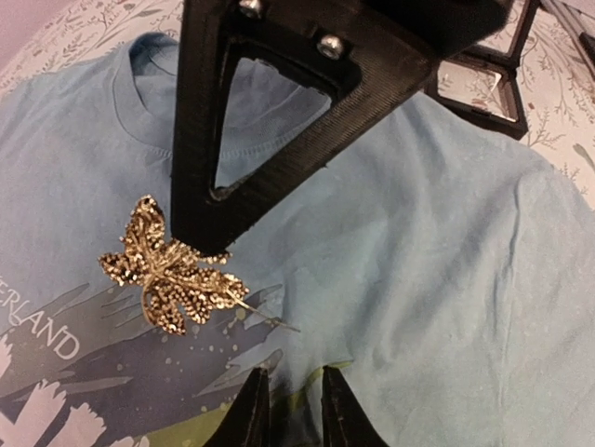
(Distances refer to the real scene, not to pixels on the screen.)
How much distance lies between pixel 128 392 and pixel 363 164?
156 millimetres

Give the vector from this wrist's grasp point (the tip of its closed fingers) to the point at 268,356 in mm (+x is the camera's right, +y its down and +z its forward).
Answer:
(-11, 4, 28)

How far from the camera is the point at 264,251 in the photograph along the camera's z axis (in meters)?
0.14

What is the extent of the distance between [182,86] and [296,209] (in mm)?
87

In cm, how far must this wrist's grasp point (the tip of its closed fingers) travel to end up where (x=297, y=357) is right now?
2.7

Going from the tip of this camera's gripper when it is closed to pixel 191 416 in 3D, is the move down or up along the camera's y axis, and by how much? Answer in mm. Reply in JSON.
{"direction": "down", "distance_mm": 31}

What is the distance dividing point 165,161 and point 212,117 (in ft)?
0.35

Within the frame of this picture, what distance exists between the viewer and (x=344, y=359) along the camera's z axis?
0.388 feet

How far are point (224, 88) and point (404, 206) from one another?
0.10 metres

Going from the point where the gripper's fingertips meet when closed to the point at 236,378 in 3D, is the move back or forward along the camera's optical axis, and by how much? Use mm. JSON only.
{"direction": "forward", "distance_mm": 24}

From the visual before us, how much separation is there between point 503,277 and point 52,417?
0.24m

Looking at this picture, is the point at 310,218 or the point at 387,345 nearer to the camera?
the point at 387,345

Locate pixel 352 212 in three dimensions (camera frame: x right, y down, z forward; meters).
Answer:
(0.027, -0.003, 0.144)

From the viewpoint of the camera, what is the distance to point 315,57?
7.2cm

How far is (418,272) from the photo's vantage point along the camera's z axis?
0.13 meters

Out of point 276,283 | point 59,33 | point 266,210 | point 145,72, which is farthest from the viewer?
point 59,33

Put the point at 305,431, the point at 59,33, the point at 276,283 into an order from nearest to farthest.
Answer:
the point at 305,431, the point at 276,283, the point at 59,33

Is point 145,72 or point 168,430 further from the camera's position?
point 145,72

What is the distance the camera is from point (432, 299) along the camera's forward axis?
12.5cm

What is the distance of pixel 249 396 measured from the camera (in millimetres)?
74

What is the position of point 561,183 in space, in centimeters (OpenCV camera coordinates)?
(15.7, -2.1, 14.0)

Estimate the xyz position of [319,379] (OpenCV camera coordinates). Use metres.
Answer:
(0.010, 0.064, 0.116)

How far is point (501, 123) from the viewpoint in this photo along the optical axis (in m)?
0.16

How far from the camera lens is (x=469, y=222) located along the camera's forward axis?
13.7cm

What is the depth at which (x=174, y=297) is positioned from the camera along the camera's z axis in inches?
3.38

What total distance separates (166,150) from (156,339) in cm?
10.3
